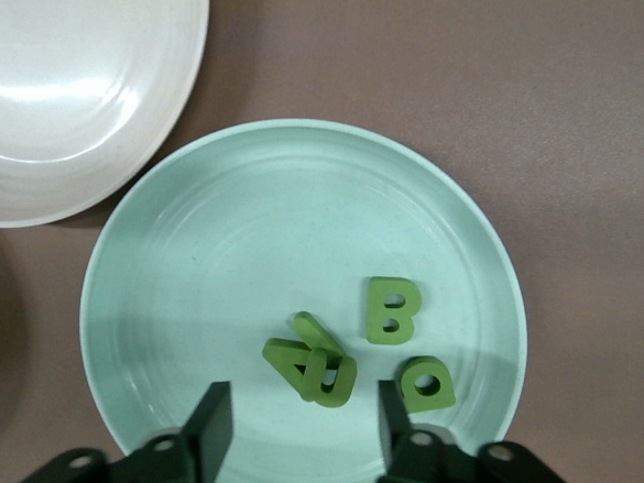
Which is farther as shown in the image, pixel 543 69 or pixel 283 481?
pixel 283 481

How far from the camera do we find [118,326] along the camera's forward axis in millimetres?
208

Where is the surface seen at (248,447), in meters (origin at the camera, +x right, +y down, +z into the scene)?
(-0.039, 0.108, 0.222)

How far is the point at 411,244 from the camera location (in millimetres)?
196

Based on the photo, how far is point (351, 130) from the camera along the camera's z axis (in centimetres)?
17.0

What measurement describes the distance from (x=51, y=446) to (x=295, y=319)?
167 mm

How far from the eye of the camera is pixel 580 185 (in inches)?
7.44

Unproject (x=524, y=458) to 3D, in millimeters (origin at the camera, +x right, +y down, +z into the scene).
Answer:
(49, 53, 101)

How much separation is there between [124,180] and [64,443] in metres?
0.162

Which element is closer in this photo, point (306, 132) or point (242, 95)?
point (306, 132)

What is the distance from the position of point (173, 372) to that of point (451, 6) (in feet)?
0.717

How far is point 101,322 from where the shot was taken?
0.666 feet

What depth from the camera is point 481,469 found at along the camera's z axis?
4.09 inches

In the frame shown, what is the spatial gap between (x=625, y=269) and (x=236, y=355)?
19.2 centimetres

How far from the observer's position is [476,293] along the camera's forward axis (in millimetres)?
190

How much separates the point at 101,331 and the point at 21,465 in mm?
119

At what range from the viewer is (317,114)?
0.197 metres

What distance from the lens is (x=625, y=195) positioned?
0.187m

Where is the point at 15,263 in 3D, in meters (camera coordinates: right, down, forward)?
(-0.162, 0.012, 0.228)

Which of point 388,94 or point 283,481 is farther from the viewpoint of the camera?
point 283,481

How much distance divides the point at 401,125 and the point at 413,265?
65 mm
